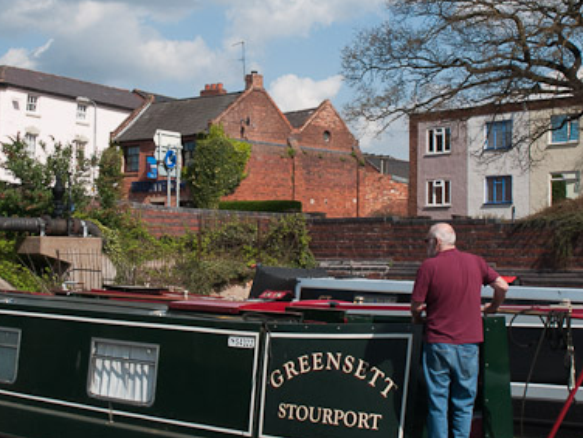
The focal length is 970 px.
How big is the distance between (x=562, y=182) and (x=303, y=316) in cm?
3530

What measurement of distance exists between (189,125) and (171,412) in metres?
39.9

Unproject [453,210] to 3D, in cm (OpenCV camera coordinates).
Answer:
(749, -40, 4549)

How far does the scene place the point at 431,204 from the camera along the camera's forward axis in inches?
1836

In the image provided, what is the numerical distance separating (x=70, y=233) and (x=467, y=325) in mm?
11547

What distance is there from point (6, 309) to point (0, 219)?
6621 mm

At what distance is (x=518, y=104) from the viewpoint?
91.1 ft

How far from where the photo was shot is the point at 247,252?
85.8 ft

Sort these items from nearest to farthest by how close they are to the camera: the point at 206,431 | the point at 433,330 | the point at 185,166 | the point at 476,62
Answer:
the point at 433,330, the point at 206,431, the point at 476,62, the point at 185,166

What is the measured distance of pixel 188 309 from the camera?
9.36 metres

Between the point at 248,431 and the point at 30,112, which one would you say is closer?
the point at 248,431

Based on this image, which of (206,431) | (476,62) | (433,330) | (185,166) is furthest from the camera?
(185,166)

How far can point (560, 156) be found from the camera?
4213 centimetres

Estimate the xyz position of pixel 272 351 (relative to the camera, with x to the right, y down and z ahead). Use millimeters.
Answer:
(-167, 1125, 8300)

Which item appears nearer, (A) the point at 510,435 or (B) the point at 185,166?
(A) the point at 510,435

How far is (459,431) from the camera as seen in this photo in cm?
740

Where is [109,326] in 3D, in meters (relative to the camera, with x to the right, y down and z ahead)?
(-1.79, 1.06, 9.52)

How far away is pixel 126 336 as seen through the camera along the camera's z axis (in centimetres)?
938

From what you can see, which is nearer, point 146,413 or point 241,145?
point 146,413

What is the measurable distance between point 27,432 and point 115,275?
33.5ft

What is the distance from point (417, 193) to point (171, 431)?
3901 cm

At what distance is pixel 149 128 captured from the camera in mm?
49753

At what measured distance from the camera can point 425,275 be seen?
735 cm
